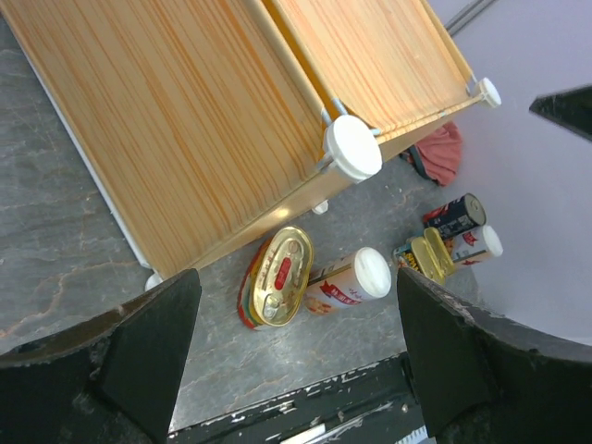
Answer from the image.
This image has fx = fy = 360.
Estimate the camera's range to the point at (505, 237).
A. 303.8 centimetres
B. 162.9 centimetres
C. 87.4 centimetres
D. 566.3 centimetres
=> C
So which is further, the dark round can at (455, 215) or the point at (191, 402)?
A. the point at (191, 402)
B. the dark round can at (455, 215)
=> B
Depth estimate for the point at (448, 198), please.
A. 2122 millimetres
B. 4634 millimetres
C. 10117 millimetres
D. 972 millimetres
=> D
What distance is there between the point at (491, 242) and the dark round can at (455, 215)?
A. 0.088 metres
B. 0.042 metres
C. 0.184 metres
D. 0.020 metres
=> A
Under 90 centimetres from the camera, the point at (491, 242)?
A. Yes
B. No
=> A
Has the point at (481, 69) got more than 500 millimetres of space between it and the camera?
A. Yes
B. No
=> A
